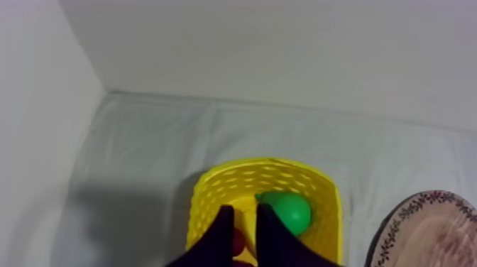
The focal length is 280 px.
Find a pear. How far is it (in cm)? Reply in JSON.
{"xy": [287, 211], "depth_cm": 38.6}
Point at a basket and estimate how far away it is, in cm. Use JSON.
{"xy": [212, 186], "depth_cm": 37.3}
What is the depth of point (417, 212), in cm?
41.6
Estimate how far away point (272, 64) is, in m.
0.461
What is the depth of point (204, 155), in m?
0.492
